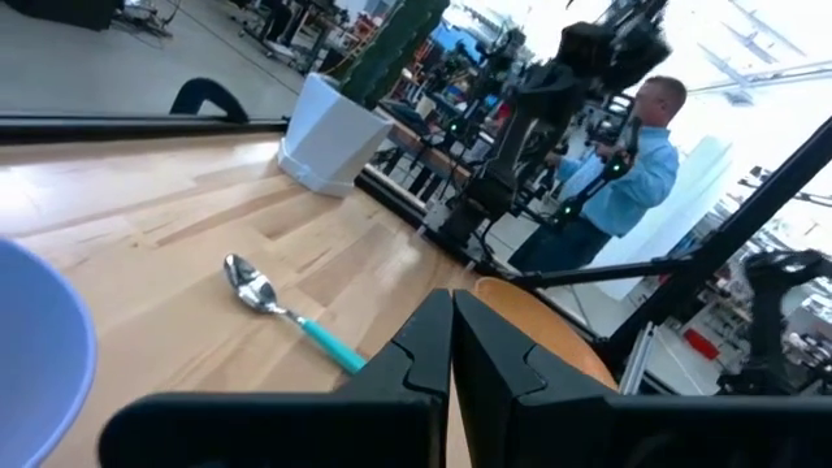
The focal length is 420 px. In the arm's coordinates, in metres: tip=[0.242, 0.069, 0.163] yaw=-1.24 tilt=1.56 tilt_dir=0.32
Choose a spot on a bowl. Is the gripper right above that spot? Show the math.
Bowl: pixel (47, 333)
Where the gripper would land: below the image
Offset right in the image ~ -0.114 m
Offset up in the image ~ 0.048 m
Image right, in the arm's axes = (cos(yaw), sin(yaw)) = (cos(-1.24), sin(-1.24)) = (0.325, -0.946)
Image up, in the arm's axes = (-sin(yaw), cos(yaw)) = (0.946, 0.325)
Move = offset right * image right + offset up * image up = -0.114 * (0.325, -0.946) + 0.048 * (0.946, 0.325) = (0.008, 0.123) m
Goal = tip + move = (0.242, 0.069) + (0.008, 0.123) = (0.250, 0.192) m
Distance to move = sqrt(0.008**2 + 0.123**2) = 0.123 m
Lined up (within 0.02 m)? 0.123 >= 0.02, so no
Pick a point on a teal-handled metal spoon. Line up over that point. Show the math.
Teal-handled metal spoon: pixel (250, 281)
Where the gripper would land: below the image
Offset right in the image ~ -0.072 m
Offset up in the image ~ 0.224 m
Image right, in the arm's axes = (cos(yaw), sin(yaw)) = (cos(-1.24), sin(-1.24)) = (0.325, -0.946)
Image up, in the arm's axes = (-sin(yaw), cos(yaw)) = (0.946, 0.325)
Move = offset right * image right + offset up * image up = -0.072 * (0.325, -0.946) + 0.224 * (0.946, 0.325) = (0.189, 0.141) m
Goal = tip + move = (0.242, 0.069) + (0.189, 0.141) = (0.431, 0.210) m
Distance to move = sqrt(0.189**2 + 0.141**2) = 0.236 m
Lined up before the move (within 0.02 m)? 0.236 >= 0.02, so no
